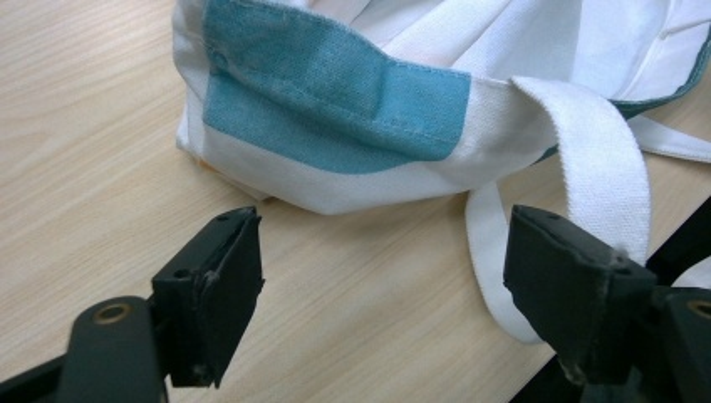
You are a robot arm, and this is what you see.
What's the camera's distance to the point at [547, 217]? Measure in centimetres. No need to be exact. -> It's roughly 9 cm from the lens.
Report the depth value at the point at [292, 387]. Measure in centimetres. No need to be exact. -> Roughly 15 cm from the viewpoint.
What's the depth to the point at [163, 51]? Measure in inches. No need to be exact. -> Roughly 9 in from the viewpoint.
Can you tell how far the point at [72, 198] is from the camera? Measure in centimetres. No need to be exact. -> Its depth is about 18 cm.
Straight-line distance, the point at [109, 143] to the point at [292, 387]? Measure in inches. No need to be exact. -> I'd say 6 in.
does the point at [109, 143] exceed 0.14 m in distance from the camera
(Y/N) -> Y.
